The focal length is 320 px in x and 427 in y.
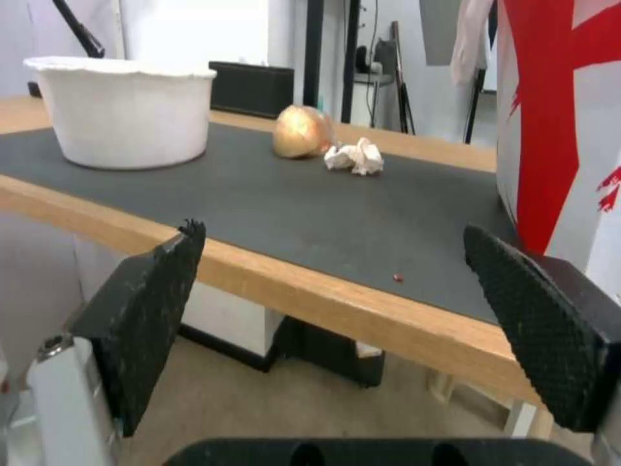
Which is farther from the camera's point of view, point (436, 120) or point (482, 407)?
point (436, 120)

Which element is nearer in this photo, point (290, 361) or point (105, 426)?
point (105, 426)

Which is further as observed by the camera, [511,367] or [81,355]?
[511,367]

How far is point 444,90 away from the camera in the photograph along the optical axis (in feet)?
8.853

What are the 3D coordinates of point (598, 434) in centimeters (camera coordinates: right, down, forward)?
(6.7, 3.5, 7.2)

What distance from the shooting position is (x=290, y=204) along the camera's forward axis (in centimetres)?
37.5

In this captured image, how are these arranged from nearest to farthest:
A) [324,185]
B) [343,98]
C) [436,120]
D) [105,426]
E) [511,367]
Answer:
[105,426] < [511,367] < [324,185] < [343,98] < [436,120]

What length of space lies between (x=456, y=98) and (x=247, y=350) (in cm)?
240.6

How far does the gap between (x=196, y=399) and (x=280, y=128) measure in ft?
3.004

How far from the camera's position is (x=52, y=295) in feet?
3.962

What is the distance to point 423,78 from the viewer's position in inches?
107.52

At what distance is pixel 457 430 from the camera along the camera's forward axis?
1.124 metres

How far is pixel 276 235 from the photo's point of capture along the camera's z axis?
0.313 m

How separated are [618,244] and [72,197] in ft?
1.603

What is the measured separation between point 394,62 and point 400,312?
2538 millimetres

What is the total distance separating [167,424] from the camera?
103.3 cm

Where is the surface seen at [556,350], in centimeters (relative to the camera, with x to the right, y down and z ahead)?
(6.4, 2.3, 8.0)

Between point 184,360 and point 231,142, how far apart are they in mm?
906

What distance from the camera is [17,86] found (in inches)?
43.19

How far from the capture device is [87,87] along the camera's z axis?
0.361 metres

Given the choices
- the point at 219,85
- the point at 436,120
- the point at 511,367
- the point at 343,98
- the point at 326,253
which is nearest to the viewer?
the point at 511,367

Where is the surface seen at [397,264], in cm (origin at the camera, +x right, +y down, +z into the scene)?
(7.9, 2.3, 28.5)

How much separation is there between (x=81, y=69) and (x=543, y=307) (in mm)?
446
